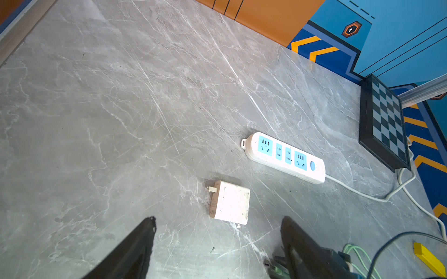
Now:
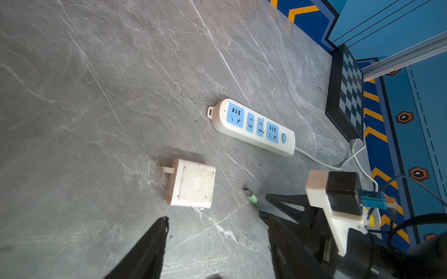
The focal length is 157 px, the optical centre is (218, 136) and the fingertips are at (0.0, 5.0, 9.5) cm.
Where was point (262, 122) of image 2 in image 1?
[290, 151]
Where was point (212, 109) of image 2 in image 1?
[245, 141]
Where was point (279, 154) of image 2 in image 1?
[310, 181]
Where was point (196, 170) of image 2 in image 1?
[234, 190]
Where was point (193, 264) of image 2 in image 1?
[232, 278]
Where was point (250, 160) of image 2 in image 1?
[281, 186]
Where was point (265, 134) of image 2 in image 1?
[294, 161]
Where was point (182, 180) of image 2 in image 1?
[223, 198]
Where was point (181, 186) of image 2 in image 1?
[222, 202]
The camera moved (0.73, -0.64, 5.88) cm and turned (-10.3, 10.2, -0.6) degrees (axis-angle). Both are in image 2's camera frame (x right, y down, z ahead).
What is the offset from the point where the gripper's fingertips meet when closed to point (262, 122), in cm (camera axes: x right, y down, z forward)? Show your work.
Match in image 1: (290, 151)
Lens distortion: small
With the camera's turn undone = (290, 151) rotated by (10.3, -10.2, 0.6) degrees = (258, 123)
Shift in x = 258 − 262 = -4 px, too small to triangulate
Depth ≈ 29.3 cm
Right of the camera ≈ 8.1 cm
Down from the camera ≈ -2.5 cm
Offset = (right, down, depth) − fingertips = (8.1, -2.5, 29.3) − (0.0, 5.0, 9.5) = (8.1, -7.5, 19.8) cm
If I closed now, would that point be between the fingertips? no
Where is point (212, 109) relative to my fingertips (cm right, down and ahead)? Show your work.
Match in image 1: (245, 141)
Lens distortion: small
With the camera's turn undone = (245, 141) rotated by (10.3, -10.2, 0.6) degrees = (217, 113)
Shift in x = 217 − 212 = 5 px, too small to triangulate
Depth ≈ 26.7 cm
Right of the camera ≈ -1.0 cm
Down from the camera ≈ -4.4 cm
Offset = (right, down, depth) − fingertips = (-1.0, -4.4, 26.7) − (0.0, 5.0, 9.5) = (-1.0, -9.4, 17.2) cm
If I closed now, would that point be between the fingertips? no
